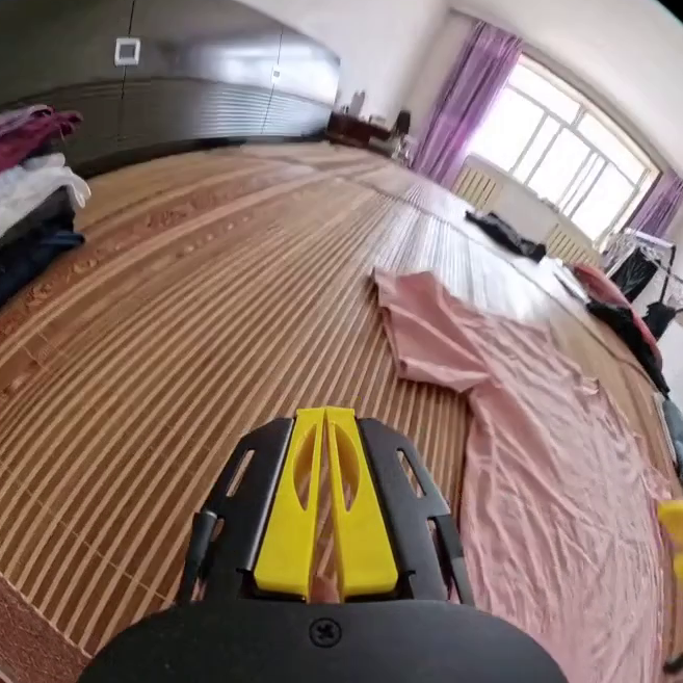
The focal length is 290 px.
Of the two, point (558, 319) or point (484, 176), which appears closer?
point (558, 319)

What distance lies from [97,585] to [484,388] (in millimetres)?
491

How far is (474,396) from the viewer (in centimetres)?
38.1

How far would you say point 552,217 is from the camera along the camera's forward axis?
3.607 m

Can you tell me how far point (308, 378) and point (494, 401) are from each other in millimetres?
266

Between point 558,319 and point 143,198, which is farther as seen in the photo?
point 558,319

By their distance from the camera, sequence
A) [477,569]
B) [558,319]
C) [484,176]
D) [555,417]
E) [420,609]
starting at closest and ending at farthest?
[420,609]
[477,569]
[555,417]
[558,319]
[484,176]

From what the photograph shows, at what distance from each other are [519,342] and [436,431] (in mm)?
354

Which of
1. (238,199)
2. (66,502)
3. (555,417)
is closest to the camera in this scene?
(66,502)

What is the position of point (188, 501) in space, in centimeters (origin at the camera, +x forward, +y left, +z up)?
(18.6, 12.0, -11.9)

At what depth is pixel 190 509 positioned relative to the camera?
0.182 metres

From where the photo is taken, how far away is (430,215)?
1.015 meters

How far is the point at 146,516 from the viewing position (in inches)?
6.50

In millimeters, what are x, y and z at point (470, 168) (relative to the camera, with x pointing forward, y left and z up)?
(4080, -1987, 2776)

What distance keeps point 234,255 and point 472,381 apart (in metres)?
0.394

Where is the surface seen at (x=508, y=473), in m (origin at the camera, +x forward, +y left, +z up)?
(0.315, -0.217, -0.155)

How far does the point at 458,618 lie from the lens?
3.8cm

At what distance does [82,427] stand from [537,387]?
65.0 centimetres

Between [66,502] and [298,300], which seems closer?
[66,502]

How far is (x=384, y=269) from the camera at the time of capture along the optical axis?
538 millimetres

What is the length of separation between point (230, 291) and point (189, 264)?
0.087 metres

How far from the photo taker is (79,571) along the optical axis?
0.114 metres

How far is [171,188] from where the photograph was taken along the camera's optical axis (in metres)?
0.589
